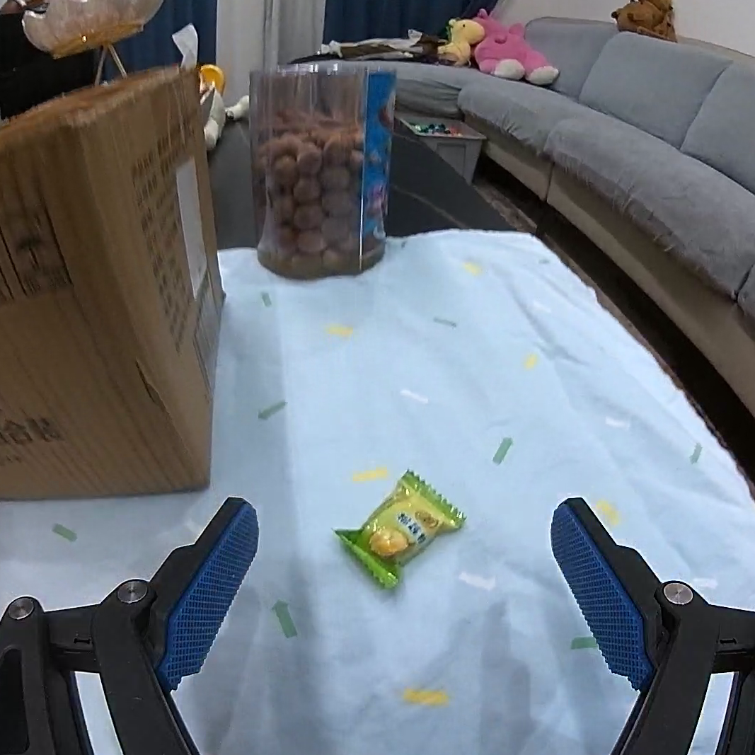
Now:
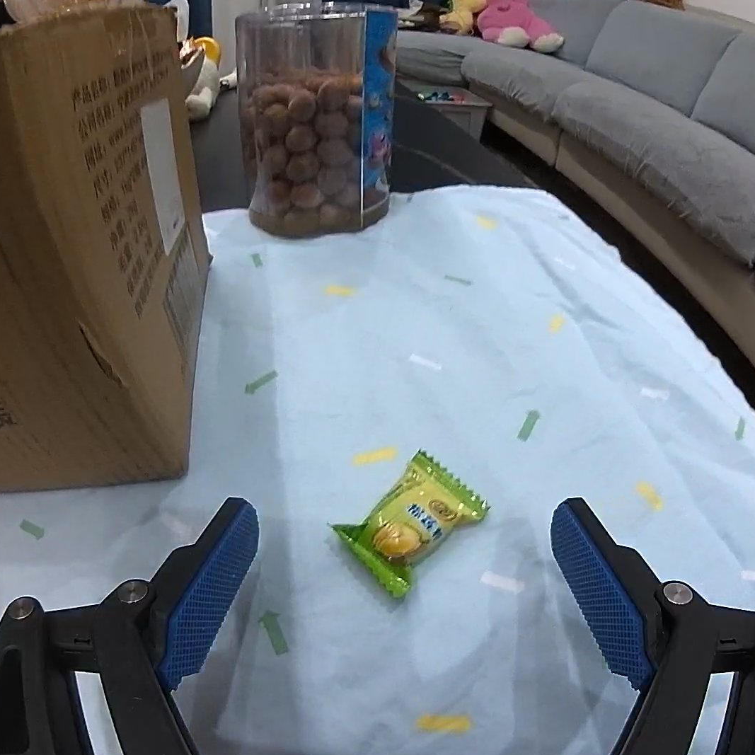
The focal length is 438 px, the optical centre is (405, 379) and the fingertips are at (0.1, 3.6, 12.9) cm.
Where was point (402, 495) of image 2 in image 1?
[393, 506]
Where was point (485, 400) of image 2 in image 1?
[466, 428]
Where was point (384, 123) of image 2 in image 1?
[382, 176]
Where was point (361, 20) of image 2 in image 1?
[364, 80]
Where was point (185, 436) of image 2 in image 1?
[207, 453]
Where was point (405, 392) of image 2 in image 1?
[396, 421]
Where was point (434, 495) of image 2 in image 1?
[419, 507]
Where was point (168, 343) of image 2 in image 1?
[196, 375]
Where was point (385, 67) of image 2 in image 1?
[385, 124]
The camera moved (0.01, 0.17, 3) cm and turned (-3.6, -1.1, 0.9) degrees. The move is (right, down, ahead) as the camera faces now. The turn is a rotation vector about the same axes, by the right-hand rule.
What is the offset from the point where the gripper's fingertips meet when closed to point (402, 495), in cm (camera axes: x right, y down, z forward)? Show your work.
Match in image 1: (393, 506)
Lens distortion: too large to triangulate
Depth ~ 13.4 cm
Right of the camera = (x - centre x) * depth / focal length = (402 - 405) * 13.4 / 438 = -0.1 cm
Down from the camera = (y - centre y) * depth / focal length = (495 - 379) * 13.4 / 438 = 3.5 cm
Offset = (right, down, depth) - fingertips = (-0.1, 3.5, 13.4) - (0.1, 3.6, 12.9) = (-0.2, -0.1, 0.5) cm
Between the fingers? yes
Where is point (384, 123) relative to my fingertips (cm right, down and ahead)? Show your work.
Match in image 1: (382, 176)
Lens distortion: too large to triangulate
Depth ~ 22.4 cm
Right of the camera ~ -1.2 cm
Down from the camera ~ -15.0 cm
Offset = (right, down, depth) - fingertips = (-1.2, -15.0, 22.4) - (0.1, 3.6, 12.9) = (-1.3, -18.6, 9.5) cm
Between the fingers? no
